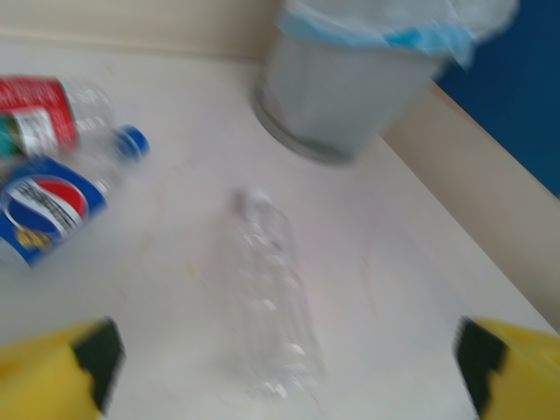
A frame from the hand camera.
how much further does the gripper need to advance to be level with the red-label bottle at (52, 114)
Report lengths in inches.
About 9.7 inches.
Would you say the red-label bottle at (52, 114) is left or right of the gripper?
Left.
